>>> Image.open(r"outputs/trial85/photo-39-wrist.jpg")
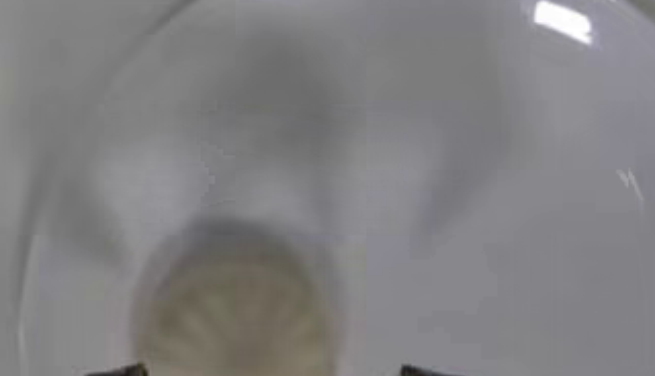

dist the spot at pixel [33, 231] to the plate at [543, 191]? 219 mm
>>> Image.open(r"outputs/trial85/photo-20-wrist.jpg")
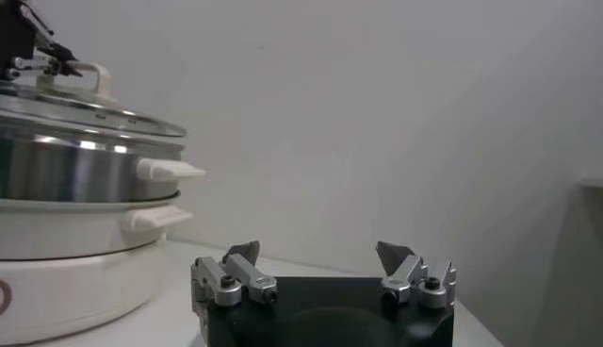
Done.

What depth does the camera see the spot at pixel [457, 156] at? 665 mm
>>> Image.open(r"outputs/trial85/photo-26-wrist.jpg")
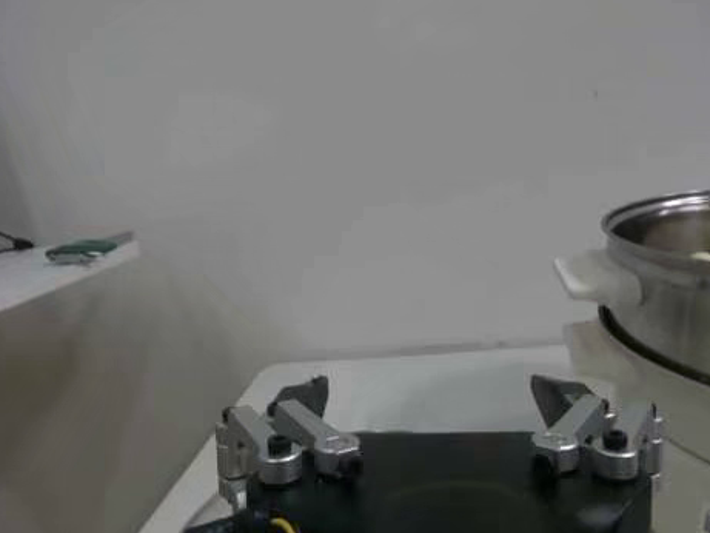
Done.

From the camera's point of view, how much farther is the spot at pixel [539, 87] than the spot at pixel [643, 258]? 299 mm
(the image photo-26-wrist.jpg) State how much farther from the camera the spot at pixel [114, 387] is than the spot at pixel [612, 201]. 201 mm
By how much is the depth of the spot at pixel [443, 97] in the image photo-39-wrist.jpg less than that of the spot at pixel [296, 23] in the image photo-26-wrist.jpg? 335 mm
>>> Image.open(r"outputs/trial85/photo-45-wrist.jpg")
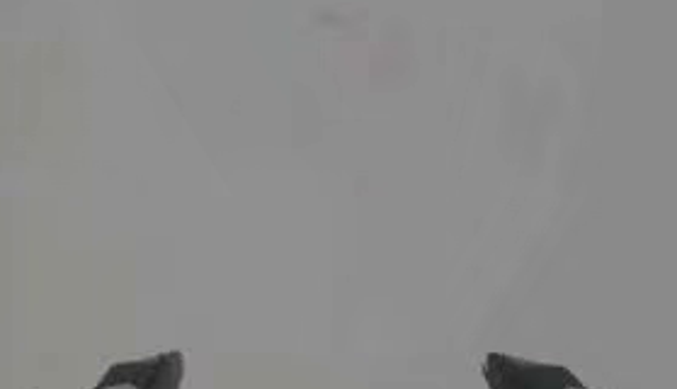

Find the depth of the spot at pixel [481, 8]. 357 mm
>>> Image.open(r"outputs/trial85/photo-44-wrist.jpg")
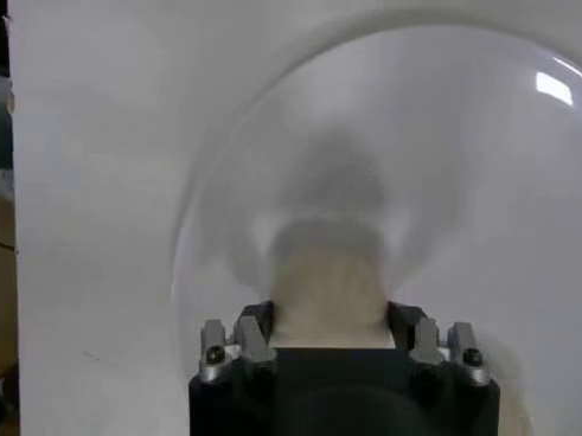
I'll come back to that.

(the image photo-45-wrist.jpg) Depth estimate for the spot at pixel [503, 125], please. 355 mm
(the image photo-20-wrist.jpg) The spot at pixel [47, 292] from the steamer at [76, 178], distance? 116 mm
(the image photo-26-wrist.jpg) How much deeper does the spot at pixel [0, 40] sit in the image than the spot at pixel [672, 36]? 151 mm
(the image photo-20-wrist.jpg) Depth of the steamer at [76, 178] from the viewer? 308 mm
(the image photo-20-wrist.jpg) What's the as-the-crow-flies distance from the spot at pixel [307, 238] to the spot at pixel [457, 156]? 372 mm
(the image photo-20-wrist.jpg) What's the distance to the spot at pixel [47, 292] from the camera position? 304 mm
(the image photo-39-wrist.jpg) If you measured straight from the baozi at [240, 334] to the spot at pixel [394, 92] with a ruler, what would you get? 120 mm
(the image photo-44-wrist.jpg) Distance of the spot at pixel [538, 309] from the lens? 248 mm
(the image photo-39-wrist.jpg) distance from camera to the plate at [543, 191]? 308 mm
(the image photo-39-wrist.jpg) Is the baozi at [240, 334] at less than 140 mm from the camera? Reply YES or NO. NO
